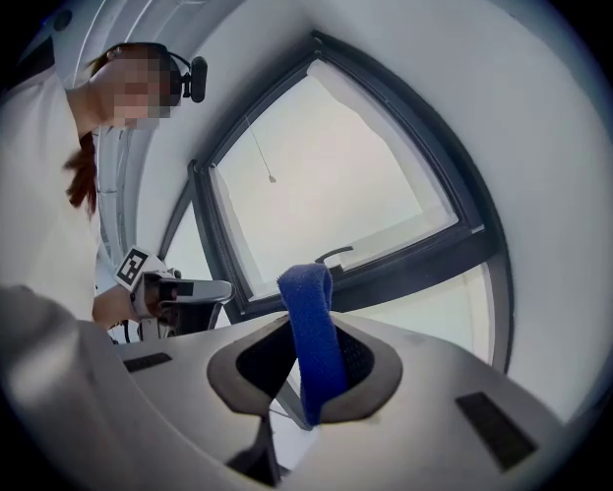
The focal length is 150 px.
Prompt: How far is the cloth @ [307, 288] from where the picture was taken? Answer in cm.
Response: approximately 8.0 cm

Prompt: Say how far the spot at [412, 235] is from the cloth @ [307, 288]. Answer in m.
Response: approximately 0.381 m

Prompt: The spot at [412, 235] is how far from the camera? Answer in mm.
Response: approximately 339 mm

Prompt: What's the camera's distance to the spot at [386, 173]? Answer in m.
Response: approximately 0.348 m

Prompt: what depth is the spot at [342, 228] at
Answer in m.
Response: approximately 0.430 m

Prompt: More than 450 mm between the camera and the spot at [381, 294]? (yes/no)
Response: no

